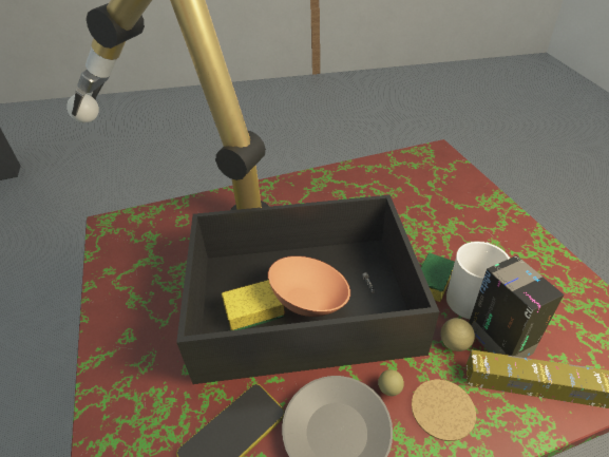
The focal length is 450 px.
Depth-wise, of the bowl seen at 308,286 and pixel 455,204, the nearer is the bowl seen at 308,286.
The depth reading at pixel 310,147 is 2823 mm.
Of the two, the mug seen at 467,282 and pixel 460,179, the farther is pixel 460,179.
